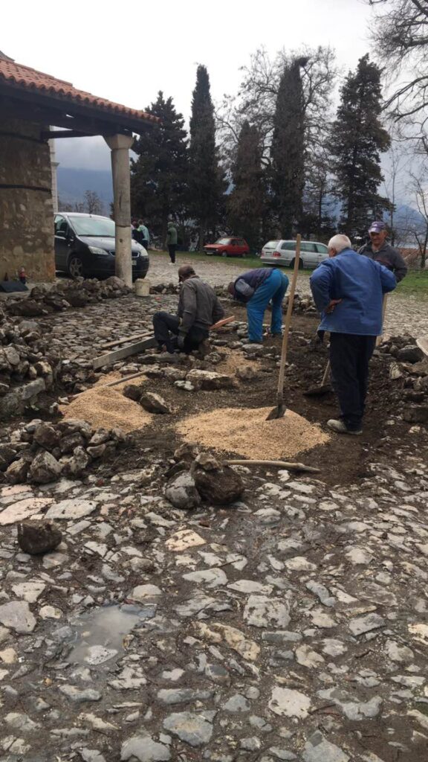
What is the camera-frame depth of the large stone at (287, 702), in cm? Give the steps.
Opposite edges: (269, 698), (310, 708)
Real size across the line of sight ~ 16.0 cm
Size in the image = sqrt((310 - 269)**2 + (708 - 698)**2) = 42 px
Focal length ~ 540 px
Depth = focal length * real size / size in the image = 540 * 16.0 / 42 = 205.7 cm
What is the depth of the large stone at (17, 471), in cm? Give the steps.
Opposite edges: (20, 458), (20, 483)
Real size across the line of sight ~ 18.6 cm
Size in the image = 483 - 458 = 25 px
Depth = focal length * real size / size in the image = 540 * 18.6 / 25 = 401.8 cm
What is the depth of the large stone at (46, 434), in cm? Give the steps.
Opposite edges: (34, 430), (58, 442)
Real size across the line of sight ~ 20.1 cm
Size in the image = sqrt((58 - 34)**2 + (442 - 430)**2) = 27 px
Depth = focal length * real size / size in the image = 540 * 20.1 / 27 = 402.0 cm
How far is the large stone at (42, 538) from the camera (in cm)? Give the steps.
Opposite edges: (17, 538), (62, 538)
Real size across the line of sight ~ 25.0 cm
Size in the image = 62 - 17 = 45 px
Depth = focal length * real size / size in the image = 540 * 25.0 / 45 = 300.0 cm
